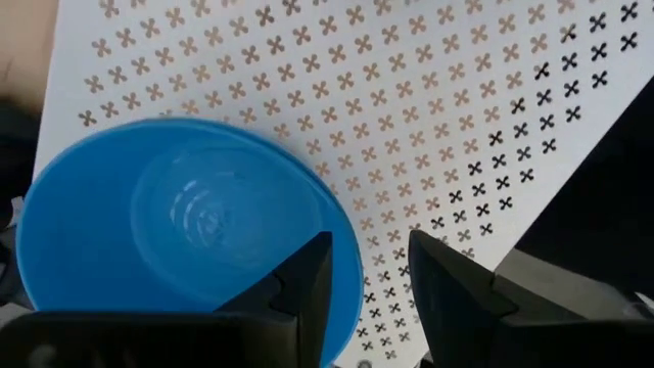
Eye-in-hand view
3D distance between the surface at 207,90 and the surface at 475,75: 0.126 m
nearer of the surface at 235,323 and the surface at 475,75: the surface at 235,323
which nearer the surface at 438,268 vs the surface at 26,96: the surface at 438,268
the surface at 530,137 depth: 0.163 m
